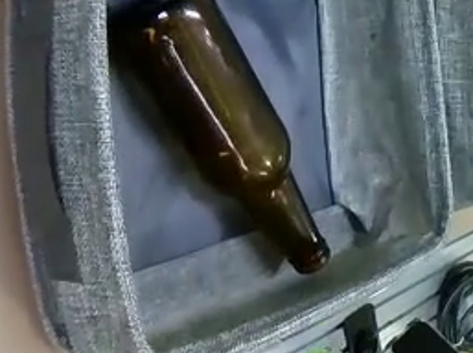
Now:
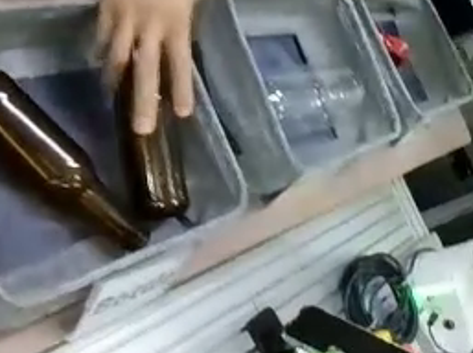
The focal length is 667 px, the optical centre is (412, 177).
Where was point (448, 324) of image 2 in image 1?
out of view
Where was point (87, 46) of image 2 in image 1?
out of view
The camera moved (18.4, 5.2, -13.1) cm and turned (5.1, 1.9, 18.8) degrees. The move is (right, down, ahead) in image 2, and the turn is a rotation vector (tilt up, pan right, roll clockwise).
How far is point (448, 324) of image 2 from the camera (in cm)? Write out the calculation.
In image 1: out of view, so can't triangulate
Depth ≈ 116.1 cm
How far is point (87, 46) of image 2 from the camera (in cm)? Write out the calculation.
In image 1: out of view, so can't triangulate
Depth ≈ 58.0 cm
